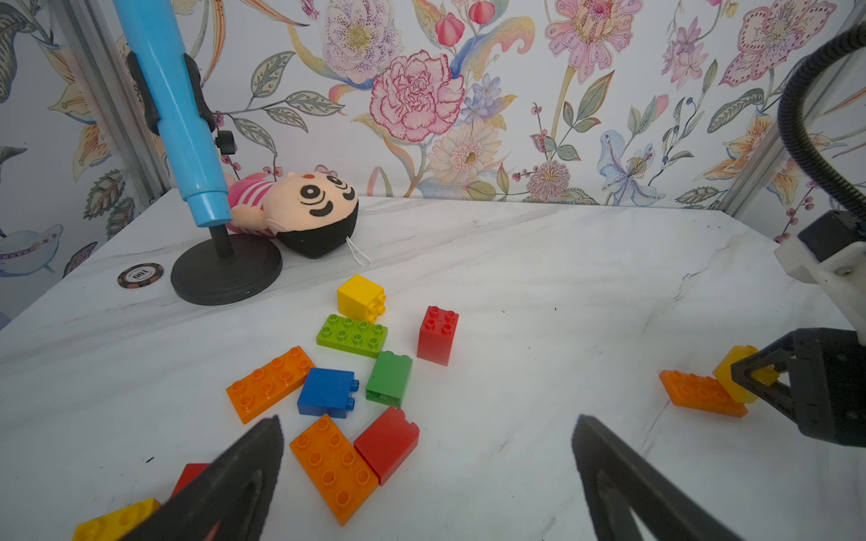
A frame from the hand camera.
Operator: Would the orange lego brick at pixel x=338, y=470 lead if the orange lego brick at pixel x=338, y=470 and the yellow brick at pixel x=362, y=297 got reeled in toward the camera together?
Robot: Yes
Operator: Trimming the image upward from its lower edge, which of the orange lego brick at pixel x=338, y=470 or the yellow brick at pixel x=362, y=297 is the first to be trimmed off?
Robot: The orange lego brick
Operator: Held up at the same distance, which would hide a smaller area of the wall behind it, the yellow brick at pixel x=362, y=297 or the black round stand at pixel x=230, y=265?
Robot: The yellow brick
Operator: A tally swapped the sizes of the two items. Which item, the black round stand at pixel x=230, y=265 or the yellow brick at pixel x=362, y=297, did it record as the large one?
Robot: The yellow brick
